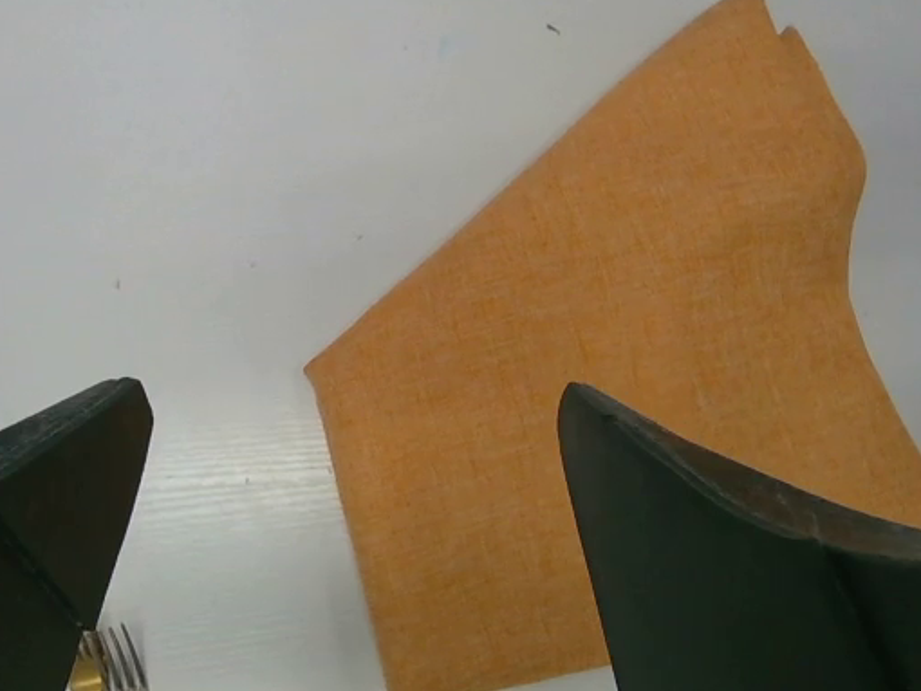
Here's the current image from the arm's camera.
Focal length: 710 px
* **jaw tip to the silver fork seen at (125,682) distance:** 35.2 centimetres.
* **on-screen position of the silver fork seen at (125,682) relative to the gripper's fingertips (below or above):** Below.
